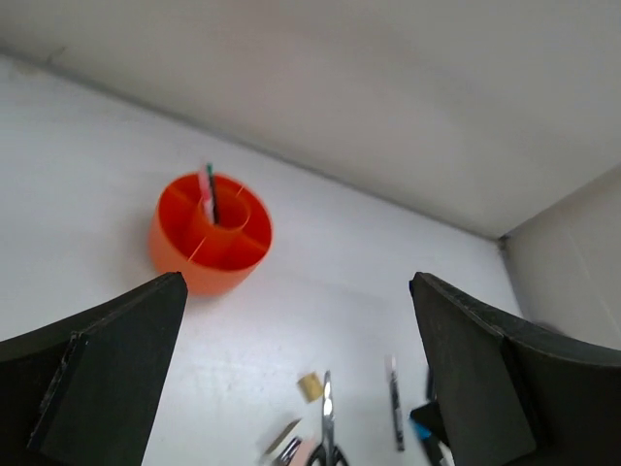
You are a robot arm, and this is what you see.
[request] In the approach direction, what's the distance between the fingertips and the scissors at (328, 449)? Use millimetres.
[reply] 14 millimetres.
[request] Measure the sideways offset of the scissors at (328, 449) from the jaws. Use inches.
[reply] Right by 1.0 inches.
